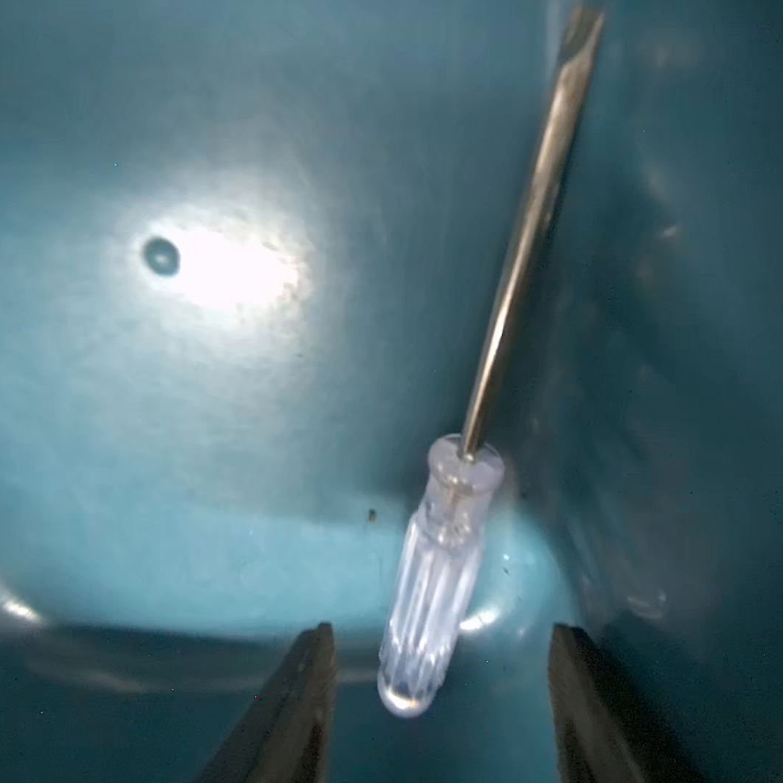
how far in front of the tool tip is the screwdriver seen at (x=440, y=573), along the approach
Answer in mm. 15
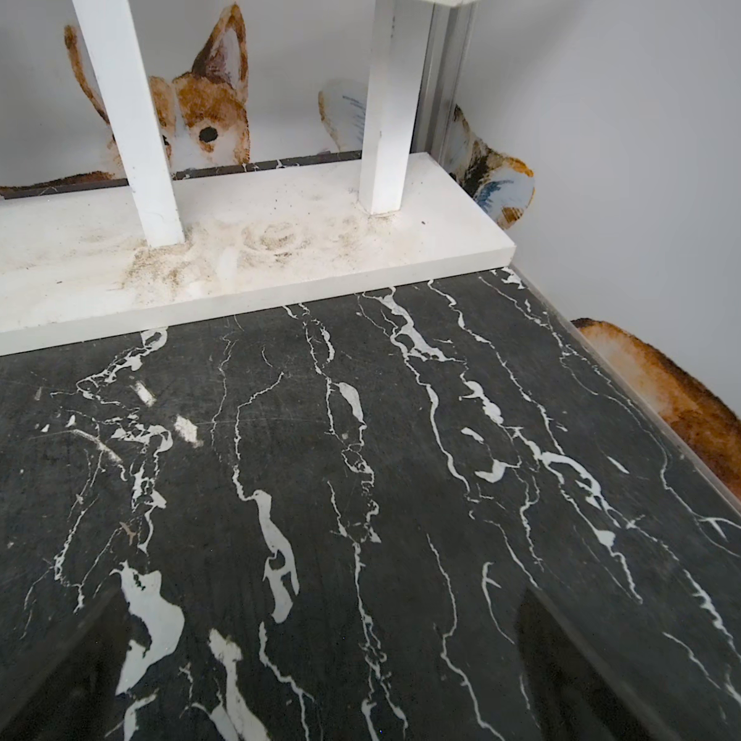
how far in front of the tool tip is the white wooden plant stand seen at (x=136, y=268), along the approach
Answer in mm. 202
